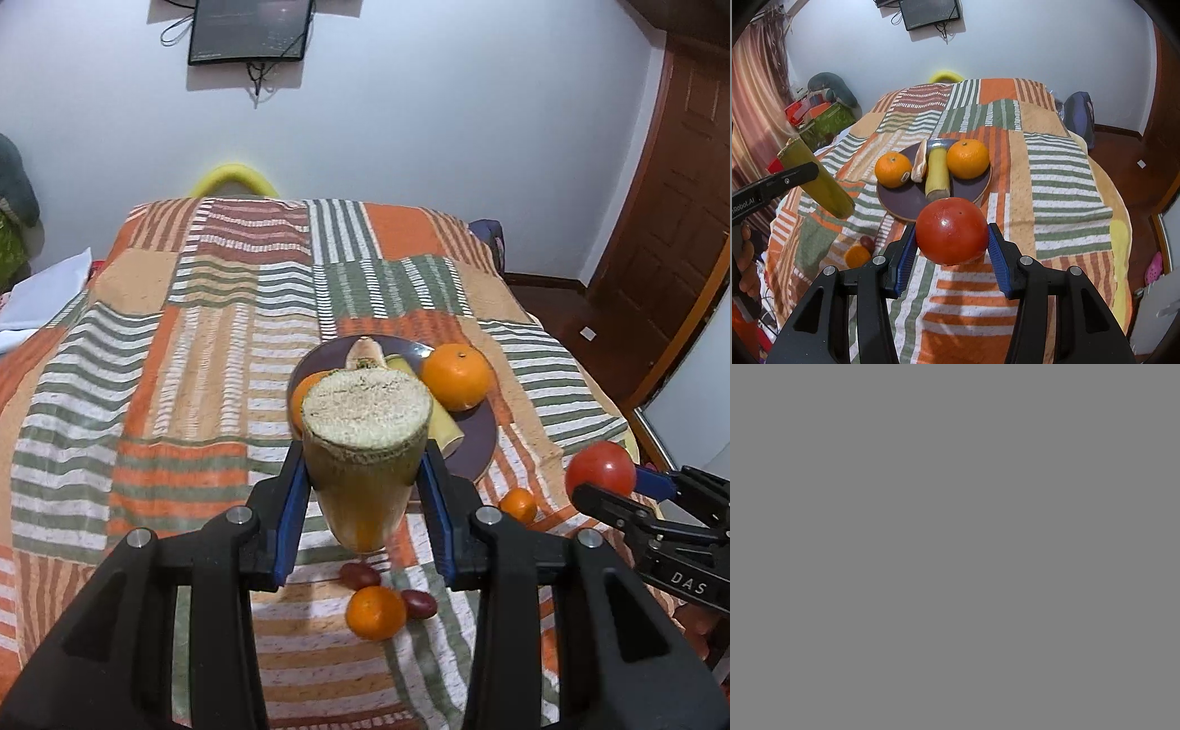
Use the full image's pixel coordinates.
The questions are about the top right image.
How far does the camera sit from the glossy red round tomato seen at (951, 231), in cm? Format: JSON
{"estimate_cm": 9.6}
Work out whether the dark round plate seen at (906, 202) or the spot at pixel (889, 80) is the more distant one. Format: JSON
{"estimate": "spot at pixel (889, 80)"}
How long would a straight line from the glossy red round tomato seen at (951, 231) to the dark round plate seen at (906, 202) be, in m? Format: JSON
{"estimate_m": 0.182}
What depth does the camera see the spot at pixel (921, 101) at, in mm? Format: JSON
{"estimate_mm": 533}
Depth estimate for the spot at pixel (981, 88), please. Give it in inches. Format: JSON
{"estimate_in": 19.3}
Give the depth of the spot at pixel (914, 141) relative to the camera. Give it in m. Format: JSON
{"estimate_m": 0.395}
